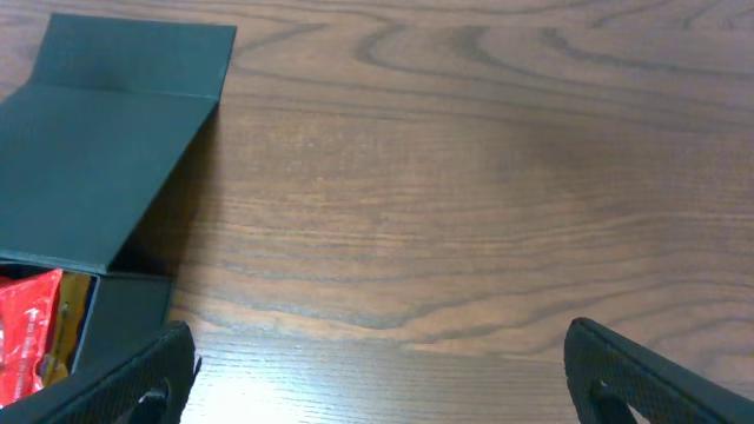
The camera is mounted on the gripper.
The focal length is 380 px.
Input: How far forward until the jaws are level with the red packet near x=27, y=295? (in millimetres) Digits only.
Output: 129
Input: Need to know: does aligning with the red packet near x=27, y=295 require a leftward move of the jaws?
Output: yes
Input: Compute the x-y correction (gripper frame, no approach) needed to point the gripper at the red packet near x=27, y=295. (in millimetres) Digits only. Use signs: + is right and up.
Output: (-228, -83)
